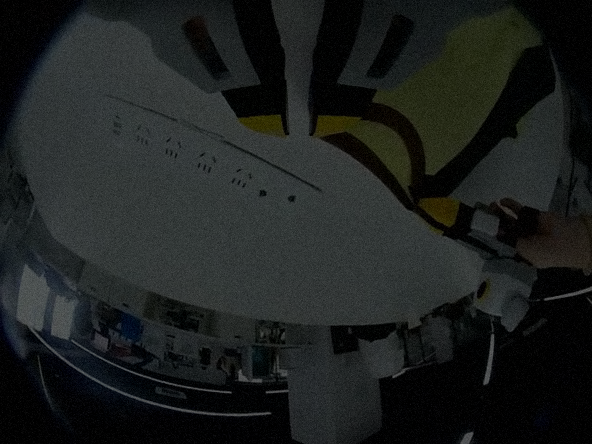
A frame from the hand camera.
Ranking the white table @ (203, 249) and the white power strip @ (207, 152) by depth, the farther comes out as the white table.
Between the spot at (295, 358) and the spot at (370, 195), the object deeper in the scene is the spot at (295, 358).
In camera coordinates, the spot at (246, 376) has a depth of 1457 mm.
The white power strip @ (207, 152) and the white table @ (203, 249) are 189 mm apart.
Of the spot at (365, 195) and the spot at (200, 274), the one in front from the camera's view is the spot at (365, 195).
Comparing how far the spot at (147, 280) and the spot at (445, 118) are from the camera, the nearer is the spot at (445, 118).
